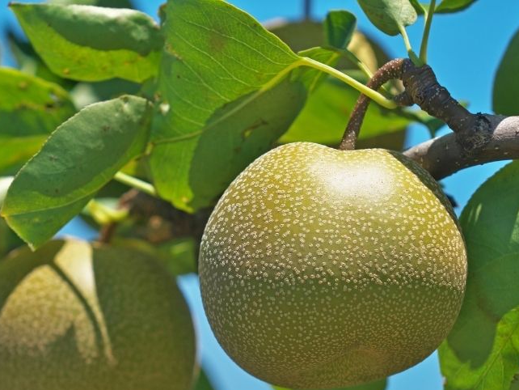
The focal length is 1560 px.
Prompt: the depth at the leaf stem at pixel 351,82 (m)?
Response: 0.509 meters.

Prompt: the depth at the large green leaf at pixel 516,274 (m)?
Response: 0.497 meters.

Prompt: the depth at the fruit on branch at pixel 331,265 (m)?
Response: 0.458 meters.

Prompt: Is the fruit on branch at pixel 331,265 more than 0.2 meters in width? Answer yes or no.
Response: No.

